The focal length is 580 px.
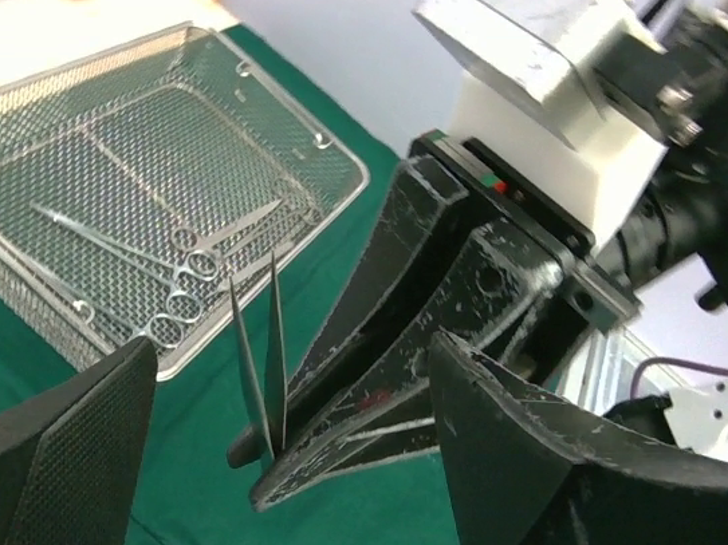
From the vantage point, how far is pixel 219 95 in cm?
62.2

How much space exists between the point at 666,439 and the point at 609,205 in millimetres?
414

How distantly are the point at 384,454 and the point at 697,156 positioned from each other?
0.451ft

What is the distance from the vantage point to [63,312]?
13.53 inches

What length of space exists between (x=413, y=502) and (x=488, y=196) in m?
0.40

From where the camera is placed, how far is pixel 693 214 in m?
0.22

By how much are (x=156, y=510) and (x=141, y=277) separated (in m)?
0.18

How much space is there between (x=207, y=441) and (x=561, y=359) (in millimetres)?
316

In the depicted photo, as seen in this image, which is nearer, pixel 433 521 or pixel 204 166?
pixel 433 521

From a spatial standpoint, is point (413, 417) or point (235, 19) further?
point (235, 19)

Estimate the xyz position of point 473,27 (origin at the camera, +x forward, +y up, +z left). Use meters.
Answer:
(0.128, 0.053, -0.023)

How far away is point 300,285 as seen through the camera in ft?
1.84

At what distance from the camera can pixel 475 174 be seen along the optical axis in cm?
16.9

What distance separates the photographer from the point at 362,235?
0.65m

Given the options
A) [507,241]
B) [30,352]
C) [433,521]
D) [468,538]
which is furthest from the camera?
[433,521]

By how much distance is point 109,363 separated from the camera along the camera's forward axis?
11.3 centimetres

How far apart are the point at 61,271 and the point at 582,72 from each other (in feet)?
1.35

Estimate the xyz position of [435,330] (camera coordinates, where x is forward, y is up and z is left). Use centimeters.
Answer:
(17.0, -1.7, -2.0)

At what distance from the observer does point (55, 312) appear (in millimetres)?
348

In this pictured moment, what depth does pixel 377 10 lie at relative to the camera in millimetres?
746

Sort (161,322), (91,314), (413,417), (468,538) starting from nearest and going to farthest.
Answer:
(468,538), (413,417), (91,314), (161,322)

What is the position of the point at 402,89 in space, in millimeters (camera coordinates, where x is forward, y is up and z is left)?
(792, 248, -49)
